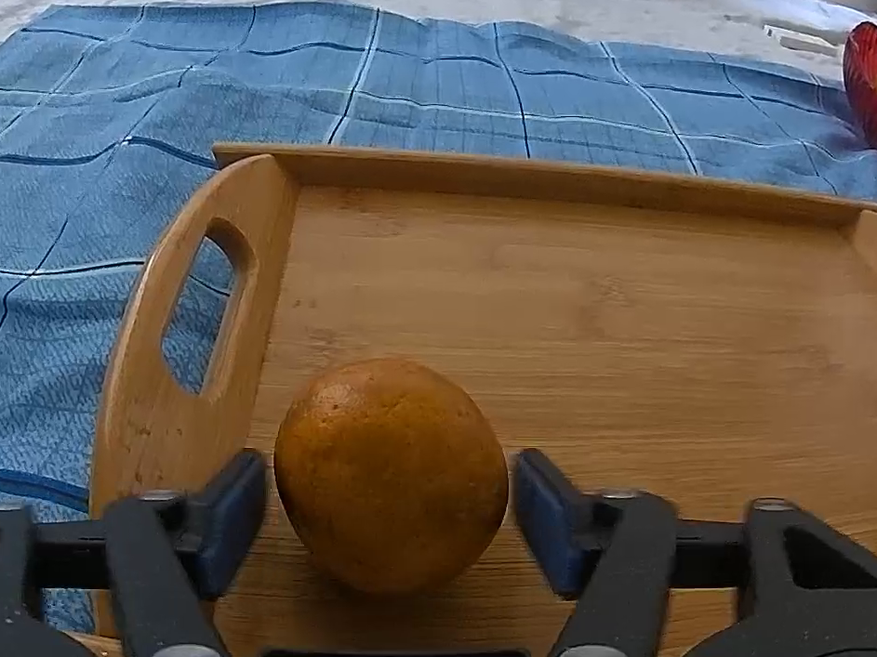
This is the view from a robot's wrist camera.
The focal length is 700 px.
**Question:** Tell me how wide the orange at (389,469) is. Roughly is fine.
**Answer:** 0.04 metres.

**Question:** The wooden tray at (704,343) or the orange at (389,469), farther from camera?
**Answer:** The wooden tray.

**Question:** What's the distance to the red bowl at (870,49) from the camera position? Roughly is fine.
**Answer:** 0.50 metres.

